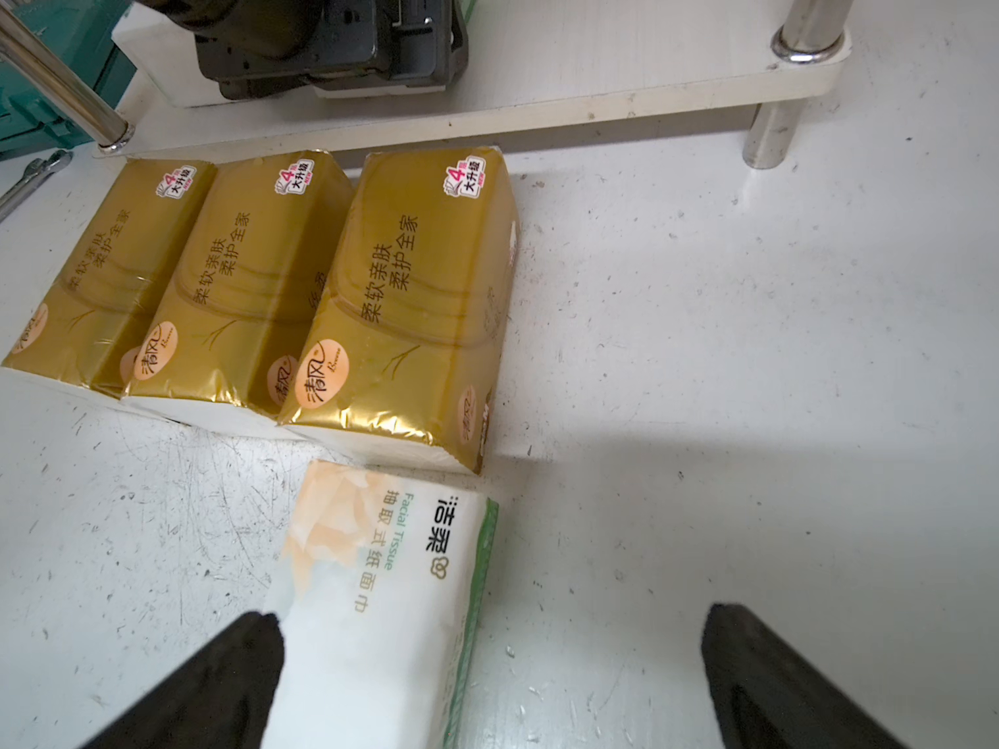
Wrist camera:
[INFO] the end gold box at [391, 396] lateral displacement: 4.2 cm left
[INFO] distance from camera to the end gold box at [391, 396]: 19.8 cm
